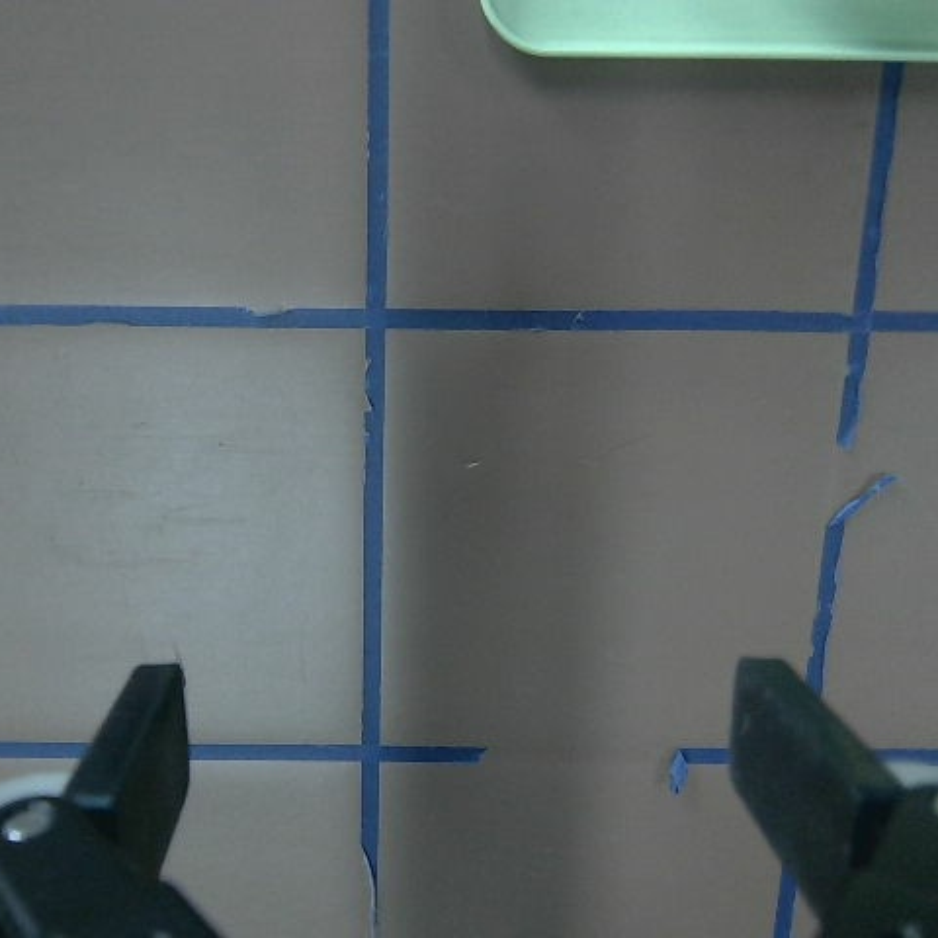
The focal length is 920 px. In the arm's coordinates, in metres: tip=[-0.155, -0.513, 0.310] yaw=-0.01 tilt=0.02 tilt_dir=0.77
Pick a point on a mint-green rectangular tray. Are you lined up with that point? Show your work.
Mint-green rectangular tray: pixel (886, 30)
Spot straight below the gripper: (419, 428)
Gap right in the picture ≈ 0.214 m
Gap up in the picture ≈ 0.180 m
Picture right, in the arm's axes = (cos(yaw), sin(yaw)) = (cos(-0.01), sin(-0.01)) = (1.000, -0.010)
Picture up, in the arm's axes = (-sin(yaw), cos(yaw)) = (0.010, 1.000)
Move = gap right · picture right + gap up · picture up = 0.214 · (1.000, -0.010) + 0.180 · (0.010, 1.000) = (0.216, 0.178) m
Target = tip + move = (-0.155, -0.513) + (0.216, 0.178) = (0.061, -0.335) m
Distance to move = √(0.216² + 0.178²) = 0.280 m
Lined up (within 0.02 m)? 0.280 ≥ 0.02, so no
